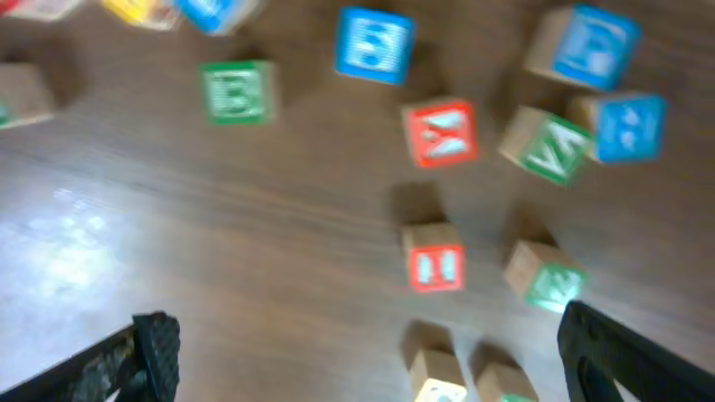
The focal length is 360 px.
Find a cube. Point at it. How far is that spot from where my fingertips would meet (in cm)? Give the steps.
Where the fingertips would meet: at (354, 330), depth ≈ 9.5 cm
Cube: at (375, 32), depth ≈ 17.1 cm
Forward = object depth − fingertip depth = 17.1 − 9.5 = 7.6 cm
Right of the fingertips ≈ 0.9 cm
Down from the fingertips ≈ -11.3 cm
Distance = √(forward² + right² + down²) = √(7.6² + 0.9² + (-11.3)²) = 13.6 cm
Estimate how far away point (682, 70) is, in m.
0.202
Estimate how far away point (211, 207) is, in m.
0.237
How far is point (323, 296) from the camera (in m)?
0.261
